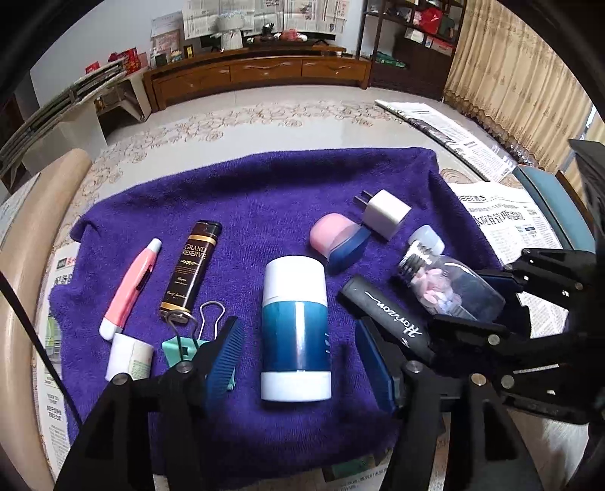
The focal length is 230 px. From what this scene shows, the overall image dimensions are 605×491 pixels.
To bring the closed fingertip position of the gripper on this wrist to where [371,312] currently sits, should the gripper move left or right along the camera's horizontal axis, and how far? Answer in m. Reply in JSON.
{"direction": "right", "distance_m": 0.045}

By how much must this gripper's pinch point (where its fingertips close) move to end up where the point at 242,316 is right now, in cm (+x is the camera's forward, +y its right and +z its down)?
(1.1, -3.5, -0.1)

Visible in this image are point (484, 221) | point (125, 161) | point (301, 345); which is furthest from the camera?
point (125, 161)

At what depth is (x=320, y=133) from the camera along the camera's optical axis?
0.273 metres

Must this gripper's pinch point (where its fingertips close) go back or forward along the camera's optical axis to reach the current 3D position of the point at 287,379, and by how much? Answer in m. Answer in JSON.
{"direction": "back", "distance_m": 0.037}

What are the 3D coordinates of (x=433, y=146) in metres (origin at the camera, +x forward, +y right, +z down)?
(0.288, 0.211, -0.183)

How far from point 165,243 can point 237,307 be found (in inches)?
3.35

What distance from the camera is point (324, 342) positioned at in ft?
0.356

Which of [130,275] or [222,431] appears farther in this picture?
[130,275]

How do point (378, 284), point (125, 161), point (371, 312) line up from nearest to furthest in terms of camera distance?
1. point (371, 312)
2. point (378, 284)
3. point (125, 161)

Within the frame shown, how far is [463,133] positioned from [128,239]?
1.948 ft

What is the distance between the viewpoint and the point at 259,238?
172 millimetres

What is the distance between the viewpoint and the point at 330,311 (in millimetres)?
146

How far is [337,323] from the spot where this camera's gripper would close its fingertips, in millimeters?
27

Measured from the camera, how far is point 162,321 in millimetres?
136

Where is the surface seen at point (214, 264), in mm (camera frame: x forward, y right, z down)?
(160, -60, 1)

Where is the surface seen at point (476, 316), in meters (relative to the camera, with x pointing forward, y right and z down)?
(0.109, 0.109, 0.033)

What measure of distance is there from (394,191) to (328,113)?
208 millimetres

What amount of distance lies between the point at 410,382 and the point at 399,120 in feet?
1.356

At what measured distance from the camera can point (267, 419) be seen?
11.0 centimetres

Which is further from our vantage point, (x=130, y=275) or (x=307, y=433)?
(x=130, y=275)

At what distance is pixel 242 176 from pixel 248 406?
17.0cm

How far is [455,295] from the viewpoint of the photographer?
0.121 metres

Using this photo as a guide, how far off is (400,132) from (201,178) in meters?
0.303

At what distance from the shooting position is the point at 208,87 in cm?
130.0

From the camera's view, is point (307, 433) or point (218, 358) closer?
point (218, 358)

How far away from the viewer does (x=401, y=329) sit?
0.425 feet
